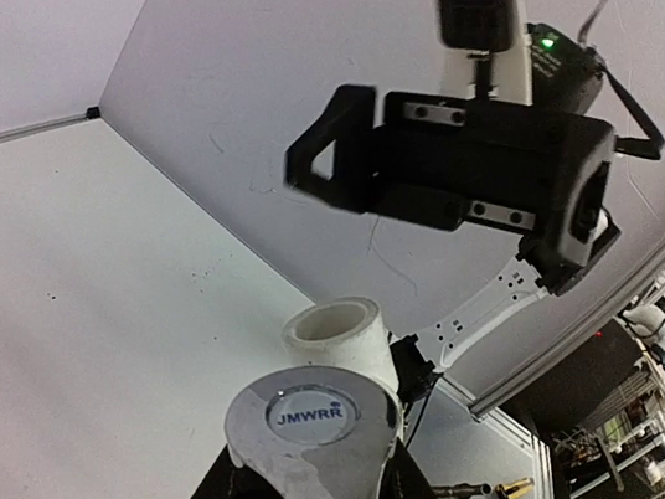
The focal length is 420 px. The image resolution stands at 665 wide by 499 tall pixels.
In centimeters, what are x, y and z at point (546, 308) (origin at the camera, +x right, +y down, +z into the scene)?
(40.0, 11.3, 71.8)

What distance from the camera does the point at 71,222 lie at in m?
0.557

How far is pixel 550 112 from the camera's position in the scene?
0.163 metres

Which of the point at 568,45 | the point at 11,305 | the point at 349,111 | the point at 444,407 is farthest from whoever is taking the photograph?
the point at 444,407

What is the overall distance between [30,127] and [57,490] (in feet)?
2.143

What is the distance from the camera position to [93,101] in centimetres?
78.2

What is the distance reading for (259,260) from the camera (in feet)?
2.600

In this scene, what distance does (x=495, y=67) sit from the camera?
0.583ft

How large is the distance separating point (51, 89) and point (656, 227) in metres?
1.140

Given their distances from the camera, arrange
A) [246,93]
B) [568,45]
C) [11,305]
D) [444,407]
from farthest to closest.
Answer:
1. [444,407]
2. [246,93]
3. [11,305]
4. [568,45]

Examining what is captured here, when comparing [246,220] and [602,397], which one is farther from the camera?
[602,397]

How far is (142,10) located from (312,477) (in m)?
0.907

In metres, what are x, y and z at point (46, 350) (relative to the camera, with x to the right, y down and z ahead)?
(-0.332, 0.122, 0.406)

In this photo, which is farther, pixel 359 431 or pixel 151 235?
pixel 151 235

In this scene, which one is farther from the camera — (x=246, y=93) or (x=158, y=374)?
(x=246, y=93)

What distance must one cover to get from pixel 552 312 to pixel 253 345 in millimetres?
541

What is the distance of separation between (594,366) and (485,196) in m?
1.474

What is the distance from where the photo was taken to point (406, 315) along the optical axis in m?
0.800

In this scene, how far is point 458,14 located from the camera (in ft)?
0.541

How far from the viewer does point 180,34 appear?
70.0cm

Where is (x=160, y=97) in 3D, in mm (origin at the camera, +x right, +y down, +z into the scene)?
(-342, -301, 756)

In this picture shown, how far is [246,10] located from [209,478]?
758 millimetres

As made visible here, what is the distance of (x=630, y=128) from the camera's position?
21.67 inches
